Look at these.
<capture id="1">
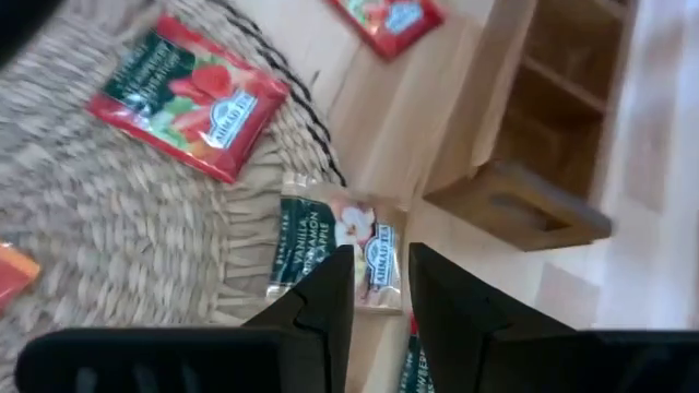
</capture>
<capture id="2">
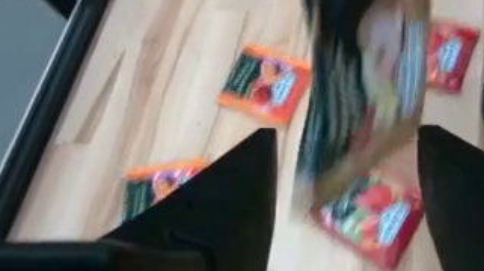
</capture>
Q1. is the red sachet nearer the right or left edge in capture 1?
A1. left

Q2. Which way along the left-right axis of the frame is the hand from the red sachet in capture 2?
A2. left

